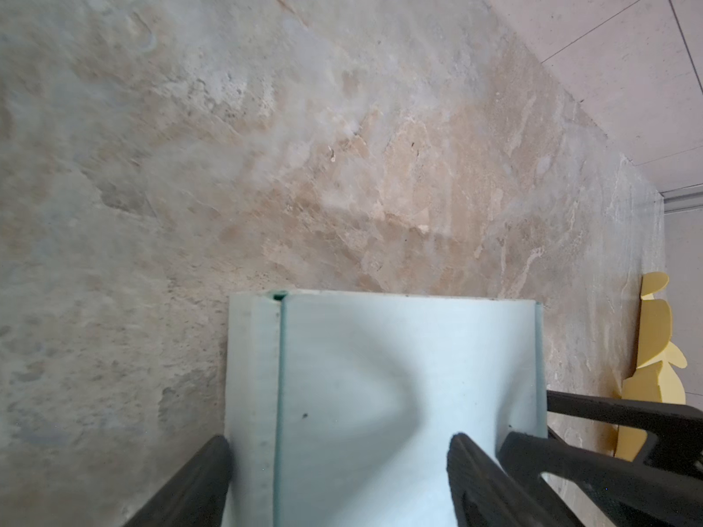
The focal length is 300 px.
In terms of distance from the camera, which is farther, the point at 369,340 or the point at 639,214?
the point at 639,214

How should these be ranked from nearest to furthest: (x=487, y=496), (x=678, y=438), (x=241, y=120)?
(x=487, y=496) < (x=241, y=120) < (x=678, y=438)

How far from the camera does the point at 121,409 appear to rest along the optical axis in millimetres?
86

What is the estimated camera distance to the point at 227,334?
0.105m

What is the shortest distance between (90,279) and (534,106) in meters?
0.326

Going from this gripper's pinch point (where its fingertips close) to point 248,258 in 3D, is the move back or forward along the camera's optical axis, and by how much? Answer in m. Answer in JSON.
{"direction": "forward", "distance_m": 0.021}

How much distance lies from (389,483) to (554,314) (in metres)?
0.241

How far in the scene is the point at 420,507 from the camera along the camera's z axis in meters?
0.101

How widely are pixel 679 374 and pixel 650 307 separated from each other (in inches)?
10.61

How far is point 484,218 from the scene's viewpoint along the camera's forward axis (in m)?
0.211

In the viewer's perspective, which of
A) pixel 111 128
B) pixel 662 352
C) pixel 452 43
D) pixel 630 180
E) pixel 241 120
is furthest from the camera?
pixel 630 180

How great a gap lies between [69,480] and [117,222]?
0.235ft

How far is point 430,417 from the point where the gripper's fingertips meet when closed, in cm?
3.7

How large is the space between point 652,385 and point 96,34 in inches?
17.98

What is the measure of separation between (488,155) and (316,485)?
0.720 feet

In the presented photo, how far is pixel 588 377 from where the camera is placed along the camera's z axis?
0.990 ft

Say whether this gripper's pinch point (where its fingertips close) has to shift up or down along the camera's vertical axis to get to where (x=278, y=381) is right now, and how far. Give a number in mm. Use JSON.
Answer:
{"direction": "up", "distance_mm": 26}

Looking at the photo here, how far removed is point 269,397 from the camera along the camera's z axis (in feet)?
0.247

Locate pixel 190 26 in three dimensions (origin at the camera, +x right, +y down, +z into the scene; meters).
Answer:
(-0.059, -0.080, 0.108)

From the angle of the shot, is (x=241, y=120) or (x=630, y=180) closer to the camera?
(x=241, y=120)

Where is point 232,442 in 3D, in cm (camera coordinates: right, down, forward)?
(-3.7, 5.2, 8.7)

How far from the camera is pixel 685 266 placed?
55.9 cm

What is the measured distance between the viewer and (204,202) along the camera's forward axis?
0.344 ft

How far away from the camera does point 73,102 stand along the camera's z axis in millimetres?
87

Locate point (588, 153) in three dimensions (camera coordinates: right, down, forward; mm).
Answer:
(256, -110, 339)

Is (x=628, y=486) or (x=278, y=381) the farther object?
(x=628, y=486)

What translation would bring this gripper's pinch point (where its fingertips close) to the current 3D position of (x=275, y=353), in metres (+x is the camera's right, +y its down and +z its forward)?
(-0.015, -0.033, -0.014)
